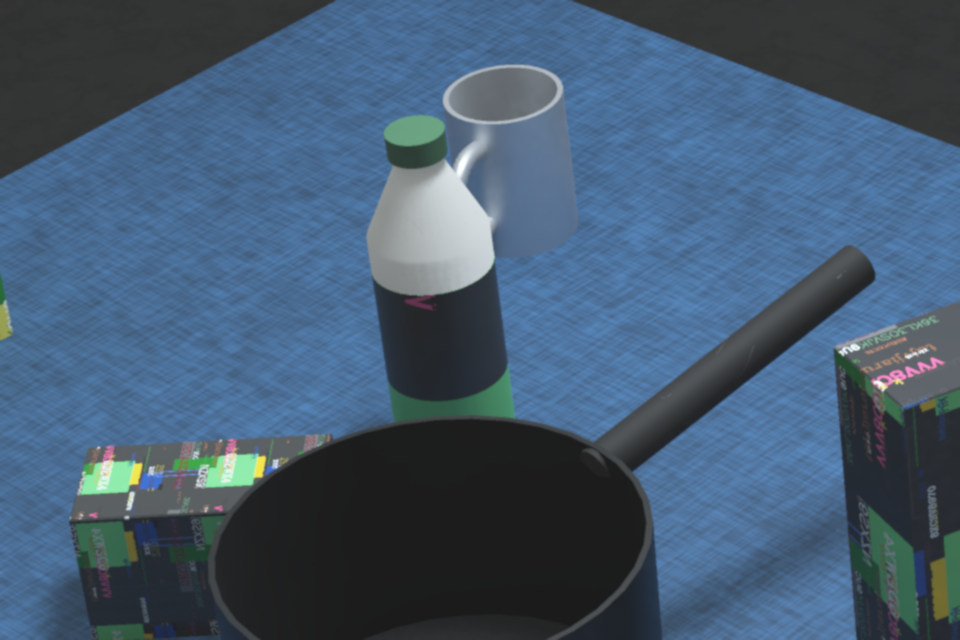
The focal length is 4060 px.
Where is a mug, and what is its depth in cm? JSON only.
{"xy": [514, 155], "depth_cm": 219.6}
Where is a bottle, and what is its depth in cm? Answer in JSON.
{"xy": [436, 284], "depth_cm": 198.9}
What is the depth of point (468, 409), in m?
2.030
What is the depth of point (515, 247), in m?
2.227
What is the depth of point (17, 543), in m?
2.049
